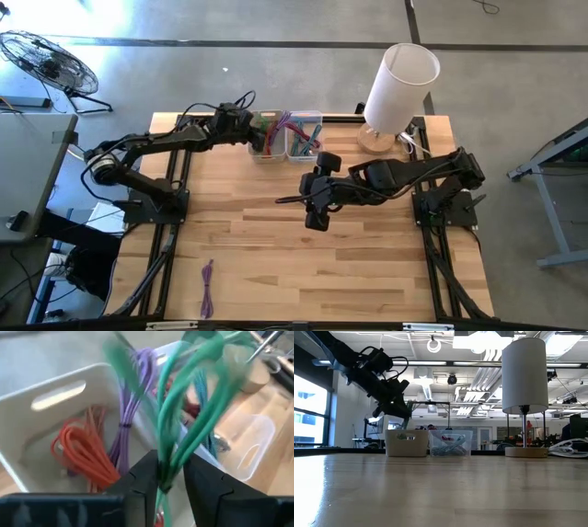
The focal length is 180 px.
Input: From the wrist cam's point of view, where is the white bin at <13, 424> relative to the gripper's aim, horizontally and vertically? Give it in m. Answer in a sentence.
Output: The gripper is lined up with the white bin at <13, 424> once it moves 0.144 m to the left and 0.005 m up.
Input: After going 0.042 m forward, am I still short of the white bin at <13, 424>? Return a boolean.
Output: True
